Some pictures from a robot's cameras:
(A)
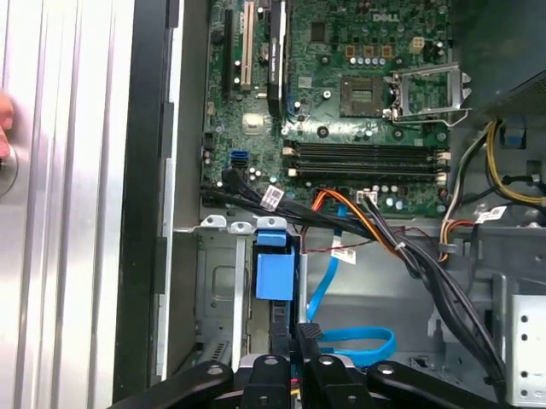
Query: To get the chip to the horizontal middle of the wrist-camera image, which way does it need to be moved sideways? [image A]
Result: left
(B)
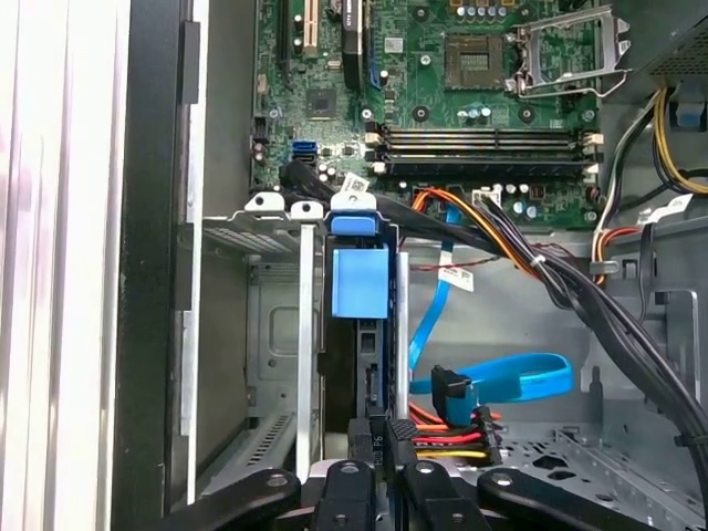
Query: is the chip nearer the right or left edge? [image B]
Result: right
